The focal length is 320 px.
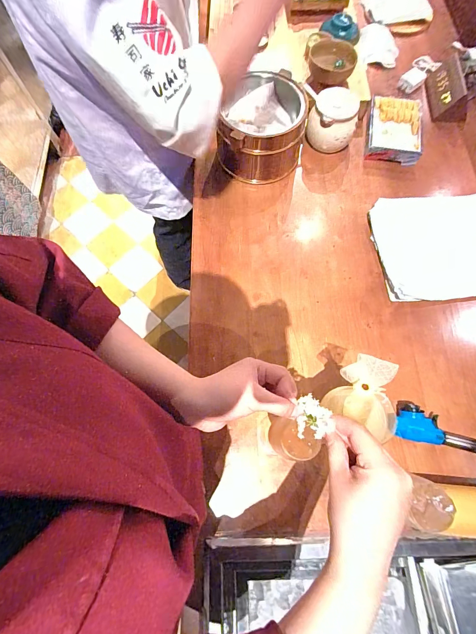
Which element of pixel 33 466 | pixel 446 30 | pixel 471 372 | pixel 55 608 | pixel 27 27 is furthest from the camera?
pixel 446 30

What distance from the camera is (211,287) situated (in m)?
0.652

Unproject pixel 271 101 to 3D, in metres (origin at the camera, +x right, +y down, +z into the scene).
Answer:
(0.076, -0.486, 0.715)

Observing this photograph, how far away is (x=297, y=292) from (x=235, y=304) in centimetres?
12.8

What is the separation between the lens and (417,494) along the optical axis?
32.6 centimetres

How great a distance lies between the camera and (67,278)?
35.6cm

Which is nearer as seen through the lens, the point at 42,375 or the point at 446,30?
the point at 42,375

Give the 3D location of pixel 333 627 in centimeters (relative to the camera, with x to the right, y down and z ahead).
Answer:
(7.7, 25.0, 25.6)

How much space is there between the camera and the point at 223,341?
24.57 inches

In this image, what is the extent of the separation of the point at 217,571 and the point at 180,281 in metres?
1.101

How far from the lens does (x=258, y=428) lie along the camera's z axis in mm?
561

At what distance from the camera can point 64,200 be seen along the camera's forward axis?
1.738 meters

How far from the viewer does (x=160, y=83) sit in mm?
397

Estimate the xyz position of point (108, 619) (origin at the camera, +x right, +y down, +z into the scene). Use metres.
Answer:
(-0.071, 0.166, 0.175)

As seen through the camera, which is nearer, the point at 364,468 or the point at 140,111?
the point at 364,468

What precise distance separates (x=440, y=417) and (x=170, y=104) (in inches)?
26.40

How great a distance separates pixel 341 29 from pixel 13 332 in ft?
3.464

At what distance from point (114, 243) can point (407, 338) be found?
4.741 ft

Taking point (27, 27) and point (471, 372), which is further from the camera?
point (471, 372)

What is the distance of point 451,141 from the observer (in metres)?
0.780

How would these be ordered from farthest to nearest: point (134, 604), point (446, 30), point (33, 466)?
point (446, 30) > point (134, 604) > point (33, 466)

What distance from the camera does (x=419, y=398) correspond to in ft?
1.920

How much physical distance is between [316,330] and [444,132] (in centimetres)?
63.3
